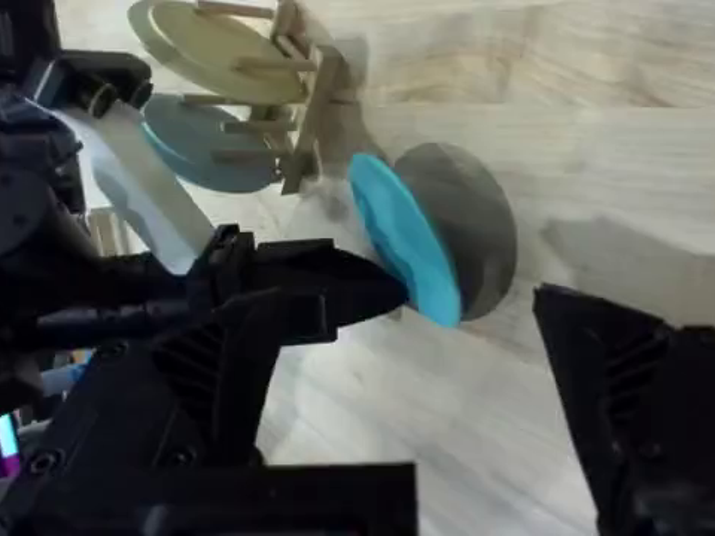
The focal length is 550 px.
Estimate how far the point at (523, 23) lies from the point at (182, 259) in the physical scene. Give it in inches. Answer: 8.8 in
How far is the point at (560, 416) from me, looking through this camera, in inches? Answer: 11.3 in
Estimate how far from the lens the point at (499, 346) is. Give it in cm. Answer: 31.2 cm
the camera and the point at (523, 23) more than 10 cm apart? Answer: yes
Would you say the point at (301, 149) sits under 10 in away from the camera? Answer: no
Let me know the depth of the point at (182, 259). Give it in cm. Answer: 32.1 cm
